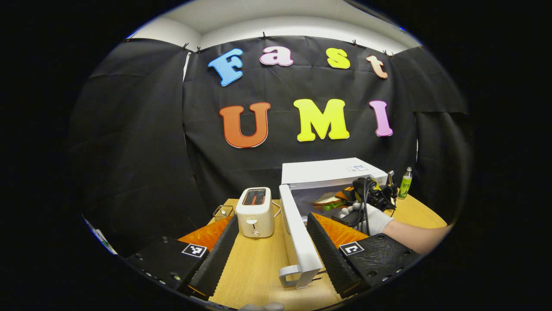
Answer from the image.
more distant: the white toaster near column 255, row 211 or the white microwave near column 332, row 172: The white microwave
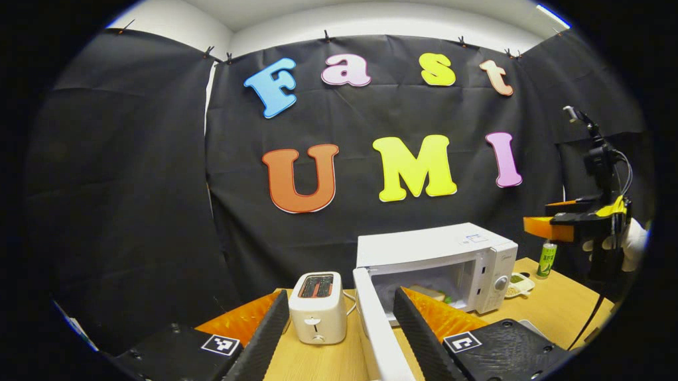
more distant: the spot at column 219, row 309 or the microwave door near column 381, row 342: The spot at column 219, row 309
